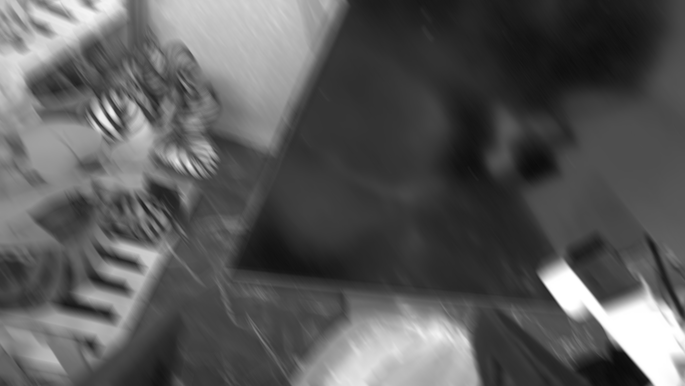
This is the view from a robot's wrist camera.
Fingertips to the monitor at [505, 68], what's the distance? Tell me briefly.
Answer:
Distance from the fingertips to the monitor at [505, 68]: 13.4 cm.
